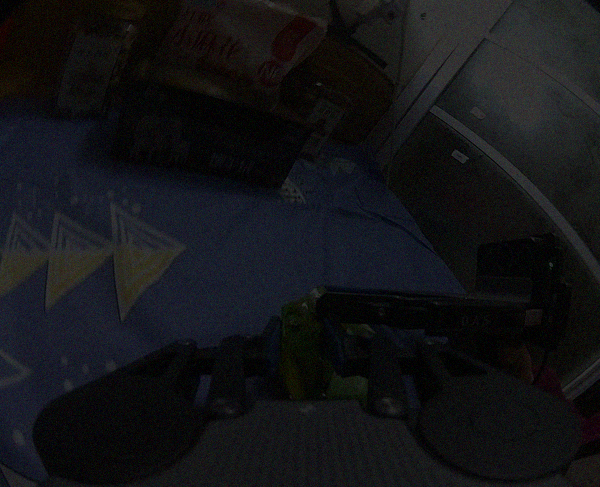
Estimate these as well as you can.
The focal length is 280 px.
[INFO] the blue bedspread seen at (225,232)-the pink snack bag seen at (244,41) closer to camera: blue bedspread
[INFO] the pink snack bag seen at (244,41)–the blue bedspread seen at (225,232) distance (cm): 27
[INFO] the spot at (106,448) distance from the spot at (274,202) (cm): 26
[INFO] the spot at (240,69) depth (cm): 30
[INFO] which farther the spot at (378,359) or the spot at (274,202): spot at (274,202)
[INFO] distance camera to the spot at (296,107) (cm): 40
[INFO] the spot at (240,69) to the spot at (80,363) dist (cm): 36
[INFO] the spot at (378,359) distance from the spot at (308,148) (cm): 42
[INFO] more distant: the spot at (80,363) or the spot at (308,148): spot at (308,148)
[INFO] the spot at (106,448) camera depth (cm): 4
